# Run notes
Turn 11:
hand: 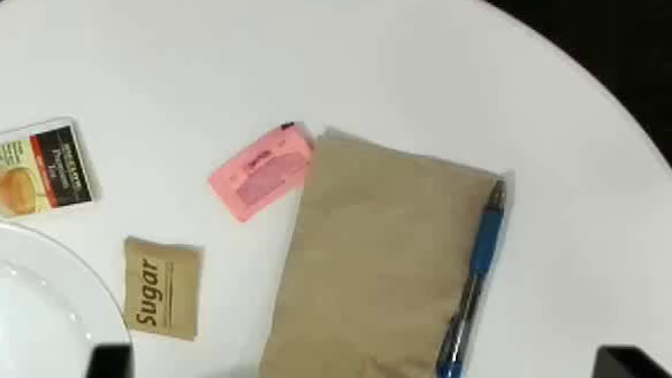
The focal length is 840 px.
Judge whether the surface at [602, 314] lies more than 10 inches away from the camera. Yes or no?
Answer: Yes
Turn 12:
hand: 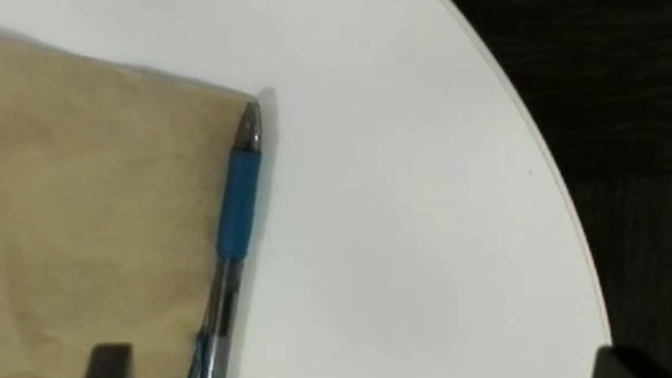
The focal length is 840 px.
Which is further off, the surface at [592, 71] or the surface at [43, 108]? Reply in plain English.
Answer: That's the surface at [592, 71].
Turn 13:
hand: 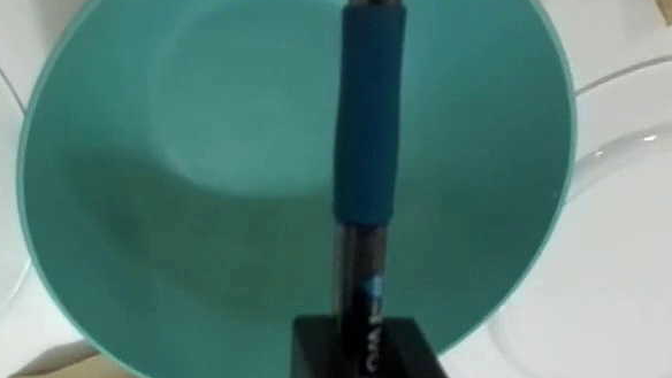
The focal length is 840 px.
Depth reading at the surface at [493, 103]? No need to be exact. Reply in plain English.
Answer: It's 11 inches away.
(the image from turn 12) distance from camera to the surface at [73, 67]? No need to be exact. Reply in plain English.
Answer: Close to 11 inches.
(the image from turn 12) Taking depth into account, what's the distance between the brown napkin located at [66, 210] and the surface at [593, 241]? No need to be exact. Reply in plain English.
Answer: My estimate is 37 inches.
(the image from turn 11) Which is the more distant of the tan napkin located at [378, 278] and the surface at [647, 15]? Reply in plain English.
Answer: I think the surface at [647, 15].
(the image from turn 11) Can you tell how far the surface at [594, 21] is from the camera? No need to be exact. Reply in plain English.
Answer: 47 inches, roughly.
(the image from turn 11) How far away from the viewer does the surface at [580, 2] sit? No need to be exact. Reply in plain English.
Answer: 47 inches.
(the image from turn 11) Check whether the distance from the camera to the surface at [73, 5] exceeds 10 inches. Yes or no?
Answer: Yes
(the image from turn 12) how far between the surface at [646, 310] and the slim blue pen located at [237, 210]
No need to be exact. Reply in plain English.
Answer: 39 inches
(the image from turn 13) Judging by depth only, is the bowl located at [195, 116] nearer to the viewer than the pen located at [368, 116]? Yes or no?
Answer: No
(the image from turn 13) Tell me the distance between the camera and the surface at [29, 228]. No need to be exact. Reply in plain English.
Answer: I'd estimate 9 inches.
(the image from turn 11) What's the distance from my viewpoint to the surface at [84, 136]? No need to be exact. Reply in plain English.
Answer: Estimated at 19 inches.
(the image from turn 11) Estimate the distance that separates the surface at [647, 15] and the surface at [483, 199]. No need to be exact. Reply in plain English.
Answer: About 32 inches, straight-line.
